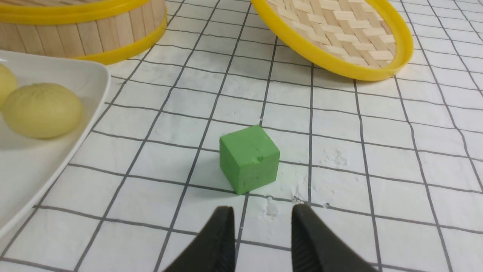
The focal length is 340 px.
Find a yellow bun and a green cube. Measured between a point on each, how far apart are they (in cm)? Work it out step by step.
Yellow bun: at (42, 110), depth ≈ 26.0 cm
Green cube: at (249, 158), depth ≈ 24.6 cm
Difference in the image plane ≈ 16.0 cm
Depth difference = 26.0 - 24.6 = 1.4 cm
Total distance = sqrt(difference in the image plane^2 + depth difference^2) = sqrt(16.0^2 + 1.4^2) = 16.1 cm
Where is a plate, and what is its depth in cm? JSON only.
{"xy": [90, 75], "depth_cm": 32.9}
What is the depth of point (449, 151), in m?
0.312
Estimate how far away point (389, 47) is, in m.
0.427
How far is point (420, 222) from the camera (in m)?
0.257
